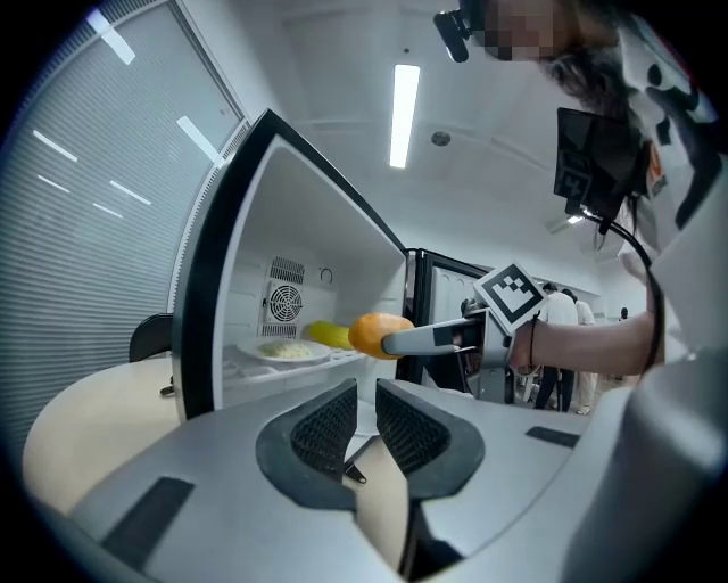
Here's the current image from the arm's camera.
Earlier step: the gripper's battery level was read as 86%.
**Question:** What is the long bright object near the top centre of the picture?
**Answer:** It is a ceiling light.

**Question:** I need the actual distance from point x=489, y=182 to the plate seen at x=283, y=351, not the on-screen one. Give it in centimetres. Reply in plain English.
**Answer:** Best guess: 380.6 centimeters.

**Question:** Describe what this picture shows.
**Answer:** A wide-angle view from a gripper shows an open cooler-like compartment with a plate and a yellow item inside, while a person uses another gripper to hold an orange, rounded item in front of it.

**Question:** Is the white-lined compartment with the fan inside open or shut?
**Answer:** It is open.

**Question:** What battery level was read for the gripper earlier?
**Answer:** 86%

